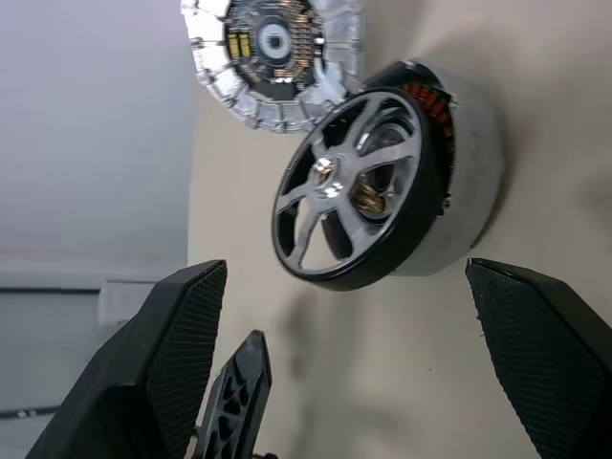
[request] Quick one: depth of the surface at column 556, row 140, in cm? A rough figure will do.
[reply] 12 cm
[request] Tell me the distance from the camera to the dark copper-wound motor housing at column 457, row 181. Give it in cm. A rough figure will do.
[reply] 12 cm
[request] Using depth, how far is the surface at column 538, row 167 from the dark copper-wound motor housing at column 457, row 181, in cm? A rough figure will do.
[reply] 3 cm
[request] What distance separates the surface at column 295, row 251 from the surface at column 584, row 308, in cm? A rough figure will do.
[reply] 10 cm
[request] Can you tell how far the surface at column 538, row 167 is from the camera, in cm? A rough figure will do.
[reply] 13 cm
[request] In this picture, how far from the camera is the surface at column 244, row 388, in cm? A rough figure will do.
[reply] 19 cm
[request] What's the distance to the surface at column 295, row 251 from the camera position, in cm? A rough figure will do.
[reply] 15 cm
